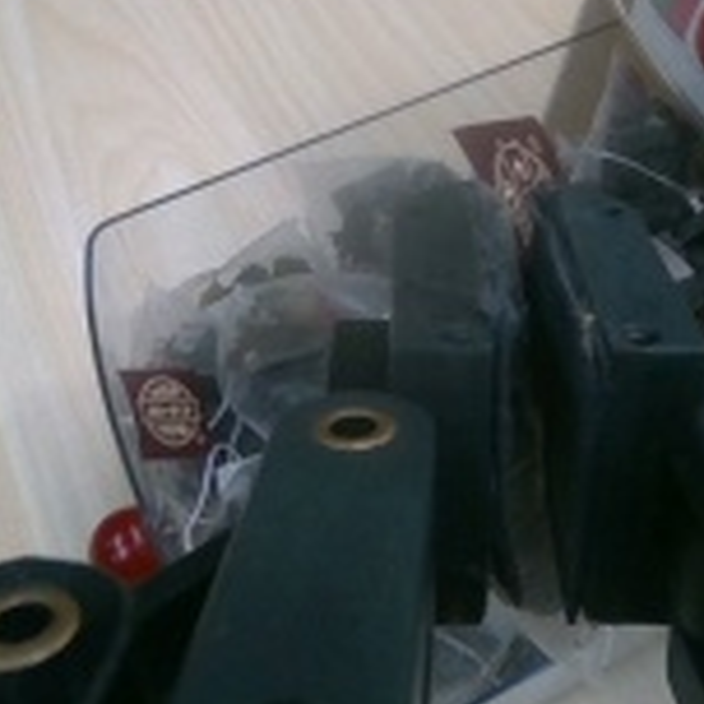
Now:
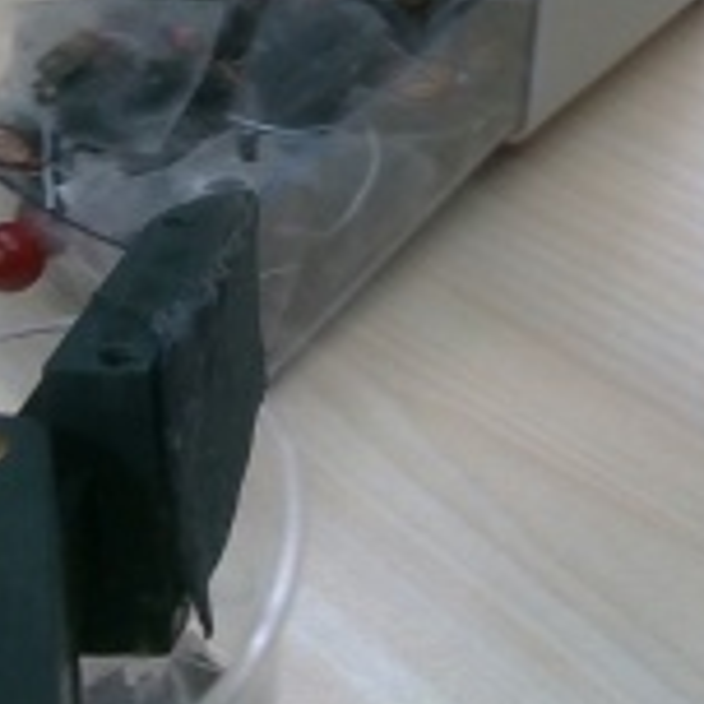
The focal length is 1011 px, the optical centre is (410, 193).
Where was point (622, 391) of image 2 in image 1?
out of view
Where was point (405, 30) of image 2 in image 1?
hidden
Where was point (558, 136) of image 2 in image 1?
out of view
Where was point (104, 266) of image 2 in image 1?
hidden
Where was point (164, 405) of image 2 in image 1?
on the gripper
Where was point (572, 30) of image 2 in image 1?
out of view
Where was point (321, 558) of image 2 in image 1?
out of view
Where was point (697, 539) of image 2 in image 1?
out of view
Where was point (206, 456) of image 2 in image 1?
on the gripper
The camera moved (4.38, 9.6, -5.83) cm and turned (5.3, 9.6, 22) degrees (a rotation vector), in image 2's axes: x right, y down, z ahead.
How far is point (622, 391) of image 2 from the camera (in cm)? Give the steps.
Same point in image 1: out of view, so can't triangulate
Depth ≈ 25.5 cm
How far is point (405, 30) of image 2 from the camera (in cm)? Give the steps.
Same point in image 1: hidden, so can't triangulate
Depth ≈ 28.0 cm
